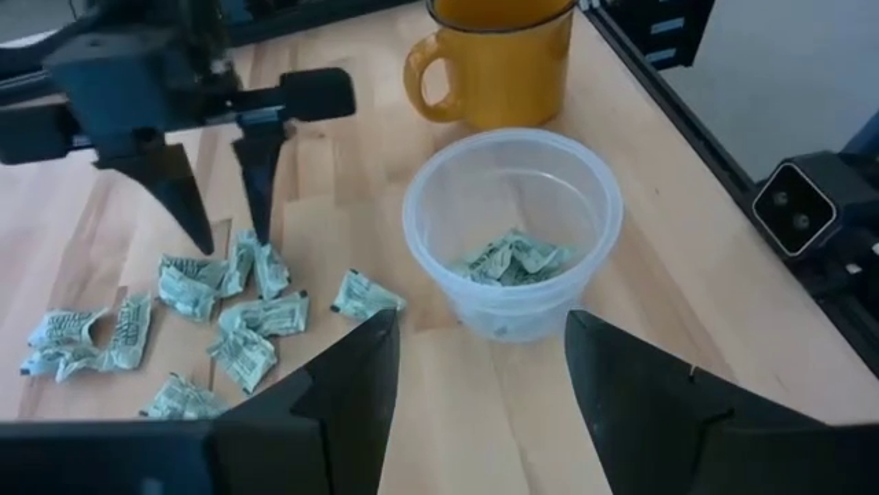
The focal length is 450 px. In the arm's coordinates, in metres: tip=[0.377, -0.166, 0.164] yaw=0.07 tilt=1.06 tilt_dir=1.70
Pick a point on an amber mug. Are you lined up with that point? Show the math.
Amber mug: at (501, 39)
Spot straight below the gripper: (494, 482)
Error right in the image: about 0.024 m
Error up in the image: about 0.245 m
Image right, in the arm's axes = (cos(yaw), sin(yaw)) = (cos(0.07), sin(0.07)) = (0.998, 0.070)
Image up, in the arm's axes = (-sin(yaw), cos(yaw)) = (-0.070, 0.998)
Move = error right * image right + error up * image up = 0.024 * (0.998, 0.070) + 0.245 * (-0.070, 0.998) = (0.007, 0.246) m
Goal = tip + move = (0.377, -0.166) + (0.007, 0.246) = (0.384, 0.080) m
Distance to move = sqrt(0.007^2 + 0.246^2) = 0.246 m
Lined up (within 0.02 m)? 0.246 >= 0.02, so no
